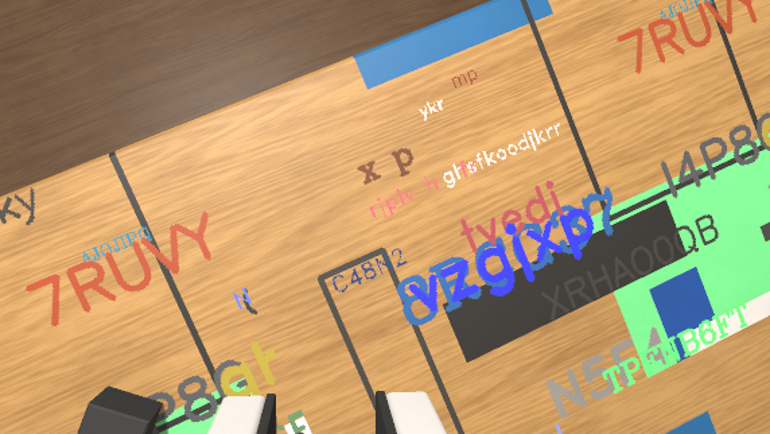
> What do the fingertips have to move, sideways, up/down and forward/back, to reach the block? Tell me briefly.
8.5cm left, 3.5cm down and 6.7cm forward, gripper frame.
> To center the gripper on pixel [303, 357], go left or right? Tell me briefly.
I'd say left.
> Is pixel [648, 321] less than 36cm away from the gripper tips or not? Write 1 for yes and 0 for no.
1
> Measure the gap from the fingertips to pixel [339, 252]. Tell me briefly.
Around 11.4cm, I'd say.
